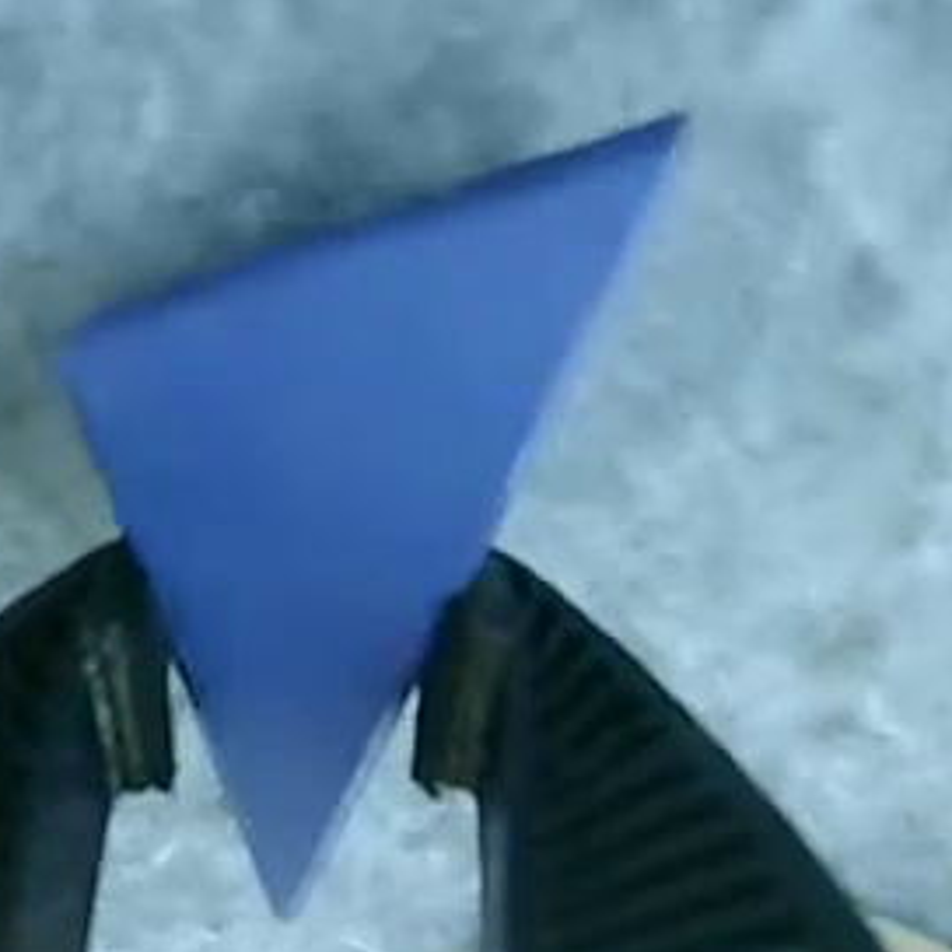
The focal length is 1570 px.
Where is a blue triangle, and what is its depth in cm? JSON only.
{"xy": [341, 460], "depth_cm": 11.2}
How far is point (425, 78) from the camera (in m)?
0.114
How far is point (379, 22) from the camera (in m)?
0.113
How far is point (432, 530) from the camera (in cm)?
11.3
